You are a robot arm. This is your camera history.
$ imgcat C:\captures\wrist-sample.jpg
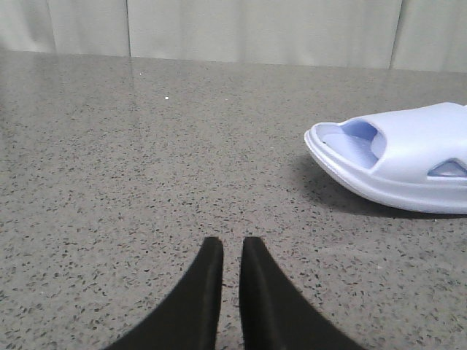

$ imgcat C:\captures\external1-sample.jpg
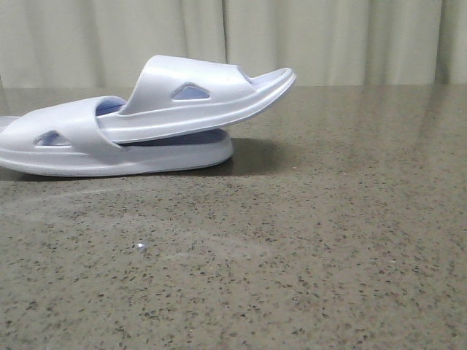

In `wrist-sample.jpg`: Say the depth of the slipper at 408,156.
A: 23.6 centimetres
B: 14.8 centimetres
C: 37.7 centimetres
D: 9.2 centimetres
A

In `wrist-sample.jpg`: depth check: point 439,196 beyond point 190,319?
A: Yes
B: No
A

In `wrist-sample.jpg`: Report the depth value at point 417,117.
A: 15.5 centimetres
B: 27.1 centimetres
B

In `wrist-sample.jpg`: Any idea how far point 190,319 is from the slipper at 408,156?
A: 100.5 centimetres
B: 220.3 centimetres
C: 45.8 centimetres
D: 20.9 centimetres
D

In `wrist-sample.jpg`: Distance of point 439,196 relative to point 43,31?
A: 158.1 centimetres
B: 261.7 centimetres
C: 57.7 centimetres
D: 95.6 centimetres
C

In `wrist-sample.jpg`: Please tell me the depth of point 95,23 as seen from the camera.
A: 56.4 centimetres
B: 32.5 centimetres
A

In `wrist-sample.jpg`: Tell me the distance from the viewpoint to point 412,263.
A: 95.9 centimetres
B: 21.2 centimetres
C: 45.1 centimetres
B

